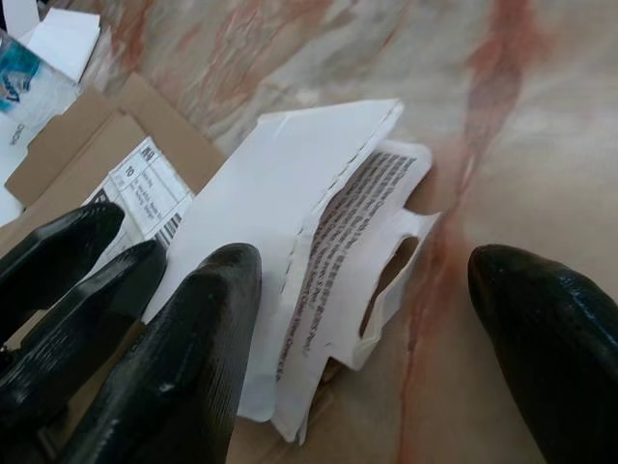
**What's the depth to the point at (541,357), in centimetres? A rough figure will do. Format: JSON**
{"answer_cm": 7}

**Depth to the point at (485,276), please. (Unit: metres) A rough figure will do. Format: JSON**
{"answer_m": 0.09}

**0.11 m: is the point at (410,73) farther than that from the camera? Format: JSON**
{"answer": true}

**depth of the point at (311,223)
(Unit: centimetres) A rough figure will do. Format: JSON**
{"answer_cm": 12}

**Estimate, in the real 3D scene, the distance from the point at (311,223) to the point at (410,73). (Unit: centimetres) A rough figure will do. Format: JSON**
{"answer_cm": 8}

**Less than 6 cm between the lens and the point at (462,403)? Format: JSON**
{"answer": false}

